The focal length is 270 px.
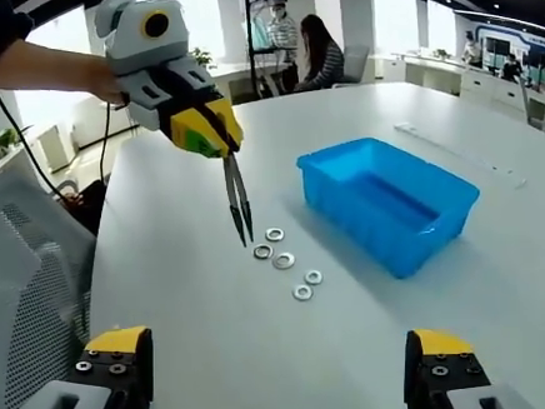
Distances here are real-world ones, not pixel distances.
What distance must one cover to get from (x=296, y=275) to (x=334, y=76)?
2125 mm

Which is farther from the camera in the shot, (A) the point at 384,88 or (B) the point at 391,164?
(A) the point at 384,88

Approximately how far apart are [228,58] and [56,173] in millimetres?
3193

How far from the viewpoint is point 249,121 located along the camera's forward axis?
2.028ft

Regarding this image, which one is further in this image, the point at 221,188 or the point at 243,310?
the point at 221,188

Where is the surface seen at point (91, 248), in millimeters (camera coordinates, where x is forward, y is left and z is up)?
(288, 240, -55)

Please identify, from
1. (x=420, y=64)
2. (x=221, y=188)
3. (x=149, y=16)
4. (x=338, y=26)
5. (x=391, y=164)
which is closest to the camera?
(x=149, y=16)

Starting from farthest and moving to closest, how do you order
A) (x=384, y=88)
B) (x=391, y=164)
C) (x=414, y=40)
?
(x=414, y=40), (x=384, y=88), (x=391, y=164)

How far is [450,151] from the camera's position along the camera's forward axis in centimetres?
38.8

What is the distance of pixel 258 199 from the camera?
0.324m

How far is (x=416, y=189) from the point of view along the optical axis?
27.4 cm

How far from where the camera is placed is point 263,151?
0.446 m

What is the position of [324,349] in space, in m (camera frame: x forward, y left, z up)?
(0.158, -0.035, -0.098)

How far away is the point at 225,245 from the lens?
0.853ft

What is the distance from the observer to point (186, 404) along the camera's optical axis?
130 mm

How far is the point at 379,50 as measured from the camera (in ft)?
12.665

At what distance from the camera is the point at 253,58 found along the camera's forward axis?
5.781ft

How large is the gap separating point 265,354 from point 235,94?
2.930m

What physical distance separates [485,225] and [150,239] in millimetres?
387

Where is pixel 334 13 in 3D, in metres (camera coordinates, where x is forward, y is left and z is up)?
(3.290, -0.939, 3.034)

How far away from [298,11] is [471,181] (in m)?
4.592

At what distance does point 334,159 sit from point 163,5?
9.78 inches

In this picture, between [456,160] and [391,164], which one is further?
[456,160]
